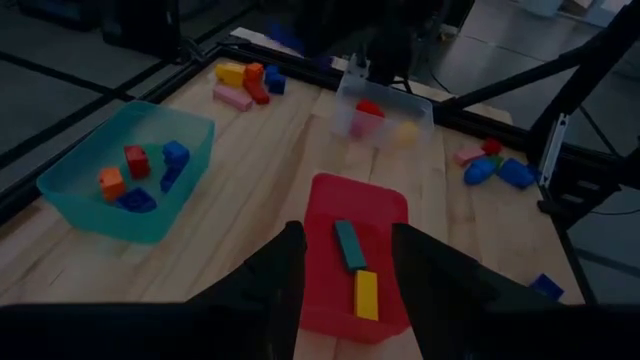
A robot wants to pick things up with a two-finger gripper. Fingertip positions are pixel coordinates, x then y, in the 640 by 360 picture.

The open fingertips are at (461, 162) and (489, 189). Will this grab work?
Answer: Yes

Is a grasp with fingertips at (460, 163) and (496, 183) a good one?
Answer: Yes

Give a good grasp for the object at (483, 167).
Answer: [[465, 165], [489, 184]]

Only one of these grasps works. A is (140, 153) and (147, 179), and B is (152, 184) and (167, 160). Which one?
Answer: A

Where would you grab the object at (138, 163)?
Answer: [[124, 172], [153, 163]]

